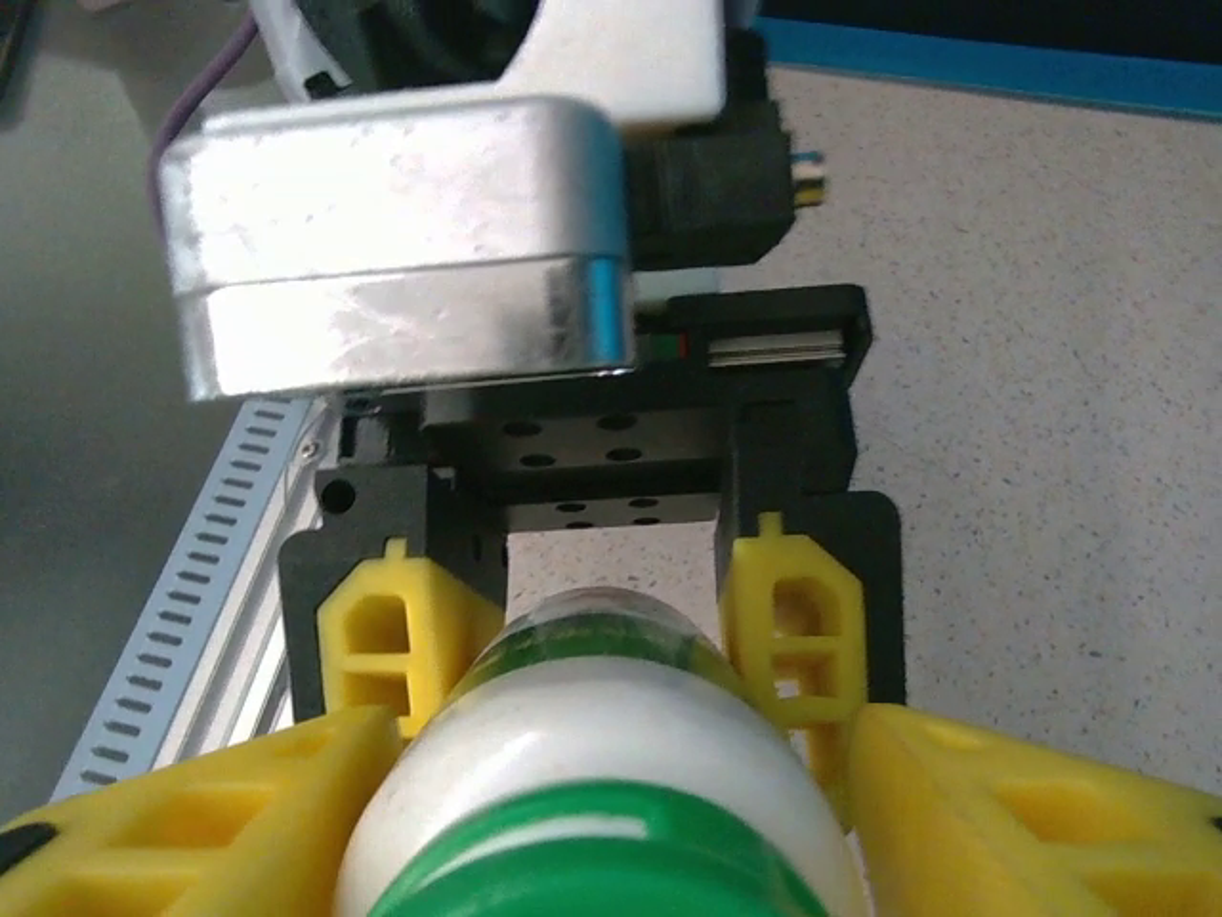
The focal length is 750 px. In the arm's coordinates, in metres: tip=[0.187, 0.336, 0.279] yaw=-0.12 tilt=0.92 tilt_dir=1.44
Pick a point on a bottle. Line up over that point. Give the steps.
Bottle: pixel (611, 765)
Spot straight below the gripper: (624, 744)
Offset right in the image ≈ -0.001 m
Offset up in the image ≈ -0.005 m
Image right, in the arm's axes = (cos(yaw), sin(yaw)) = (cos(-0.12), sin(-0.12)) = (0.993, -0.120)
Image up, in the arm's axes = (-sin(yaw), cos(yaw)) = (0.120, 0.993)
Move = offset right × image right + offset up × image up = -0.001 × (0.993, -0.120) + (-0.005) × (0.120, 0.993) = (-0.002, -0.005) m
Goal = tip + move = (0.187, 0.336) + (-0.002, -0.005) = (0.185, 0.331) m
Length of the move = √((-0.002)² + (-0.005)²) = 0.005 m
Already lined up (within 0.02 m)? 0.005 < 0.02, so yes
